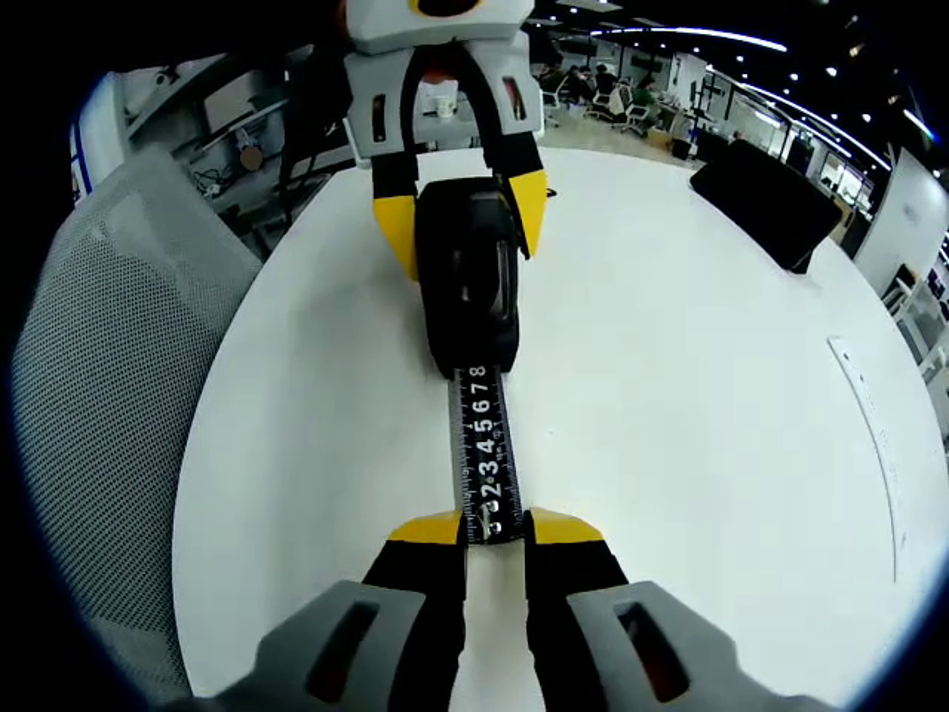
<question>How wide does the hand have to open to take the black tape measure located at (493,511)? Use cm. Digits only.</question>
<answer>2.3</answer>
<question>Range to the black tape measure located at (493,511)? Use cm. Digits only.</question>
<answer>12.0</answer>
